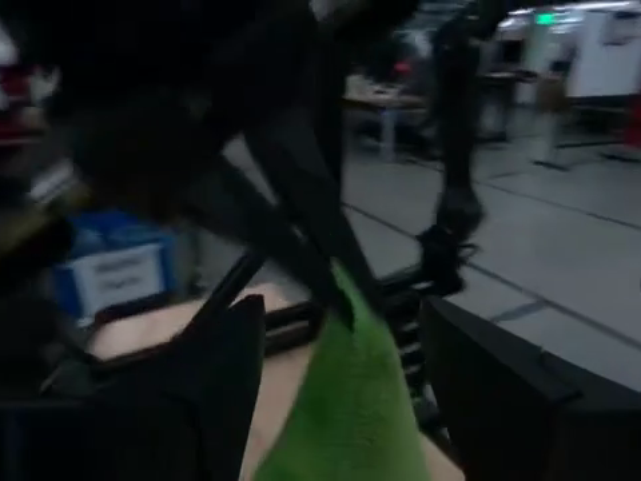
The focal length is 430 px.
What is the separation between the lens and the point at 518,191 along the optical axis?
12.514 ft

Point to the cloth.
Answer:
[341, 393]

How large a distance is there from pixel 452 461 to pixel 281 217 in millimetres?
400

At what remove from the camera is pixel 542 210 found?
3.497 meters

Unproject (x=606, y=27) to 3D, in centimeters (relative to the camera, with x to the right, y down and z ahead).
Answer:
(254.9, -189.8, 387.6)

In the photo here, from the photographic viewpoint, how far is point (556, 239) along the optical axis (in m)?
2.957

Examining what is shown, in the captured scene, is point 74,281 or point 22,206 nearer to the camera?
point 22,206

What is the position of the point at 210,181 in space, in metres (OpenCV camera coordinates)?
(-0.030, -0.016, 0.117)

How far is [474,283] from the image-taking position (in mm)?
2398

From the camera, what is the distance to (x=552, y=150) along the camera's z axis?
15.582ft

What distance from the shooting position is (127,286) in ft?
5.448

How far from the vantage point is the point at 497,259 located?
265.4 cm

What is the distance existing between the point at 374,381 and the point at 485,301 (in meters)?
2.288

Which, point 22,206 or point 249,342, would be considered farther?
point 22,206

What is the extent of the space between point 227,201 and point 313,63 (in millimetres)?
46

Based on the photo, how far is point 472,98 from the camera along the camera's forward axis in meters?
0.567

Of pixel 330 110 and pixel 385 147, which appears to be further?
pixel 385 147

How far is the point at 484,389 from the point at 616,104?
558.4 cm
